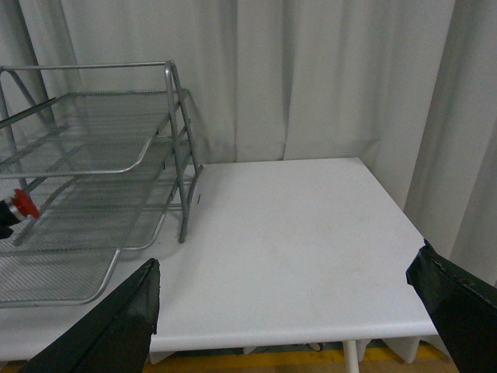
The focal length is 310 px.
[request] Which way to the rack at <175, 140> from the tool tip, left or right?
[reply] left
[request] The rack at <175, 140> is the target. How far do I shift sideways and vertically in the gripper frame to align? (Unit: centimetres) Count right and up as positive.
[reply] (-13.3, -11.7)
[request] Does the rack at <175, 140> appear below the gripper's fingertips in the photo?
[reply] no
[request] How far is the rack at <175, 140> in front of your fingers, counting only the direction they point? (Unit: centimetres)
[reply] 41.3
